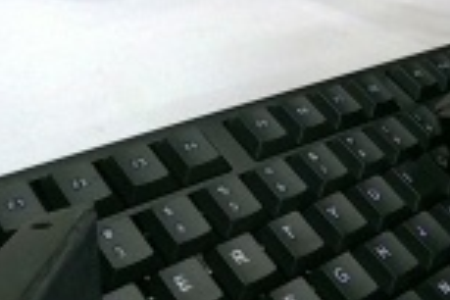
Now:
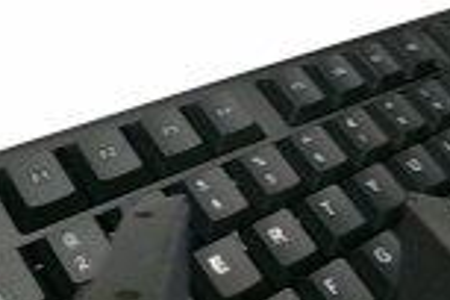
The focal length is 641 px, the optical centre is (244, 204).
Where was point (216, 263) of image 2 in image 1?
[179, 281]
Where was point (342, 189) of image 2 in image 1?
[303, 215]
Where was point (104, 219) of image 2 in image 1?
hidden
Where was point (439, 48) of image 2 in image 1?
[400, 89]
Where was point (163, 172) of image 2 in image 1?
[132, 200]
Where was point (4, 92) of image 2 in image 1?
out of view
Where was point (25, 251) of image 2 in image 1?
out of view
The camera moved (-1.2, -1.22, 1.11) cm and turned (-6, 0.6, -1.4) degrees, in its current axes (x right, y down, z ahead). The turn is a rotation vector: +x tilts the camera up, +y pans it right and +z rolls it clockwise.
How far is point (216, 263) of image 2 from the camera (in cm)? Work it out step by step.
In image 1: (179, 281)
Lens distortion: small
Without the rotation = (179, 281) rotated by (6, -0.6, 1.4) degrees = (172, 212)
Parallax in y = 212 - 263 = -51 px
Pixels from centre = 212 - 204 = 8 px
Depth = (focal length * move down - pixels from centre * move ahead) / parallax = (641 * (-1.22) - 8 * 1.11) / (-51) = (-782.02 - 8.88) / (-51) = -790.9 / (-51) = 15.5 cm
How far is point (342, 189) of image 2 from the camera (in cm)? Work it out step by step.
In image 1: (303, 215)
Lens distortion: small
Without the rotation = (303, 215) rotated by (6, -0.6, 1.4) degrees = (297, 149)
Parallax in x = 297 - 342 = -45 px
Pixels from centre = 297 - 244 = 53 px
Depth = (focal length * move right - pixels from centre * move ahead) / parallax = (641 * (-1.2) - 53 * 1.11) / (-45) = (-769.2 - 58.83) / (-45) = -828.03 / (-45) = 18.4 cm
